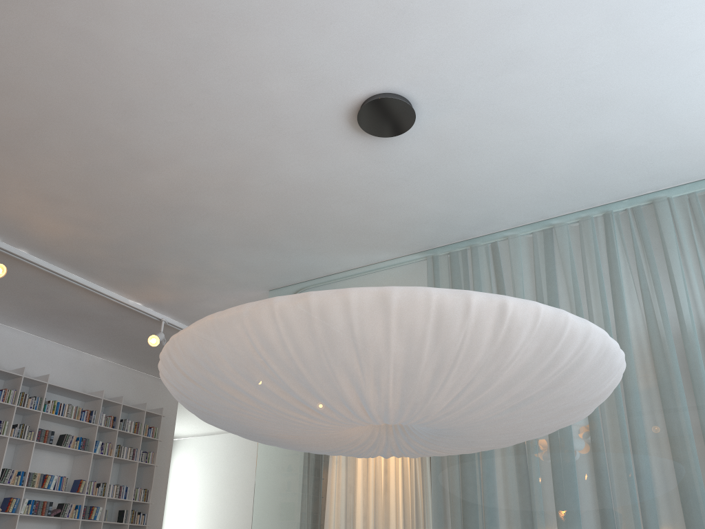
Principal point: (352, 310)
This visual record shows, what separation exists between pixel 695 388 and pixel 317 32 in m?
2.11

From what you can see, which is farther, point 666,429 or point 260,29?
point 666,429

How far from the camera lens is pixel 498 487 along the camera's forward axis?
2.88 meters

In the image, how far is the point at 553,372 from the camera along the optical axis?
5.04 feet

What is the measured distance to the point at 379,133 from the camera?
2.58 metres

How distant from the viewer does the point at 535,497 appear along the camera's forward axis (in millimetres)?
2775

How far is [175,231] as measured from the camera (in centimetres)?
341

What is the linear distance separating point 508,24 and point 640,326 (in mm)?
1498

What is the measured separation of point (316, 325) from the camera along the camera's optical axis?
1.40 m

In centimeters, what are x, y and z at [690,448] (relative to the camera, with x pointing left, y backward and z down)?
(-141, -253, 58)

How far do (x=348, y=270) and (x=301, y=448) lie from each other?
1.82 metres

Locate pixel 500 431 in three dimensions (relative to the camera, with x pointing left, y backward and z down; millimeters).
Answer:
(-456, -1870, 372)

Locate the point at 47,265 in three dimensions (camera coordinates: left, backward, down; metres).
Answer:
(1.89, -3.77, -0.28)

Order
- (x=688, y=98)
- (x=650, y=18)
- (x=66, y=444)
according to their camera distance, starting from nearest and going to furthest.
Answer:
(x=650, y=18) → (x=688, y=98) → (x=66, y=444)

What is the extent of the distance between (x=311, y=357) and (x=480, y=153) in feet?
5.46

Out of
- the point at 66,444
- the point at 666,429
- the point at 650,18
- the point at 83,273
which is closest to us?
the point at 650,18

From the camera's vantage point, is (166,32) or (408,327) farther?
(166,32)

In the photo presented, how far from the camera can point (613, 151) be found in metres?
2.72

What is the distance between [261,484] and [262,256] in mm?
1349

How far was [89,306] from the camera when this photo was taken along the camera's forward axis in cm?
440

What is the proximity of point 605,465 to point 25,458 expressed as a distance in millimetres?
4036

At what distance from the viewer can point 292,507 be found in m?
3.41

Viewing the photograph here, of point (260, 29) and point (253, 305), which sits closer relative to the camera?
point (253, 305)
